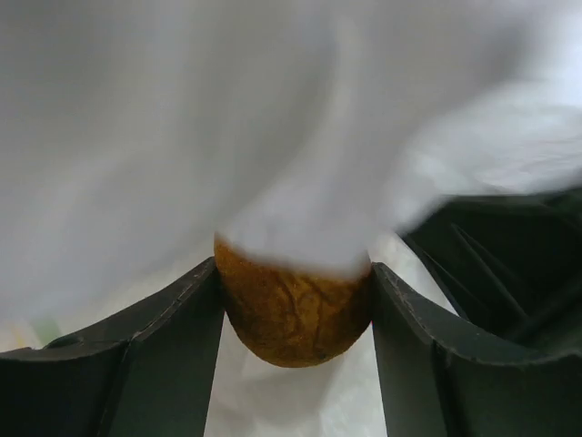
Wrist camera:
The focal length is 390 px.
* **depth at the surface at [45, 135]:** 17.6 centimeters
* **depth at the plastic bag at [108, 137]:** 18.4 centimeters
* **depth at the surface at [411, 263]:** 23.6 centimeters
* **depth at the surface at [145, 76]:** 18.9 centimeters
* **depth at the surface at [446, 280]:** 16.5 centimeters
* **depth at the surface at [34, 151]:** 17.4 centimeters
